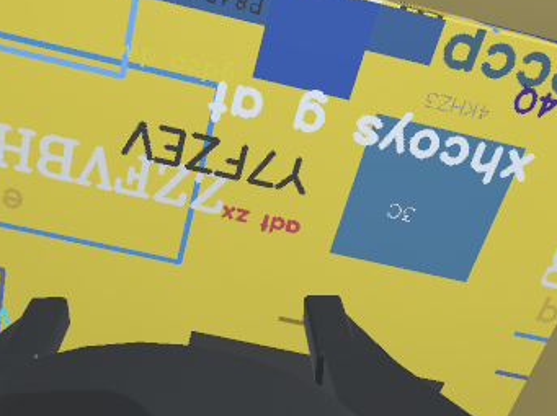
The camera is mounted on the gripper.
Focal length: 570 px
* **point-to-point distance the point at (222, 190)–the box at (253, 157):** 14 mm
* **estimated depth of the box at (253, 157):** 162 mm
* **the point at (222, 190) depth:** 166 mm
* **lens-to-point at (513, 48) distance:** 152 mm
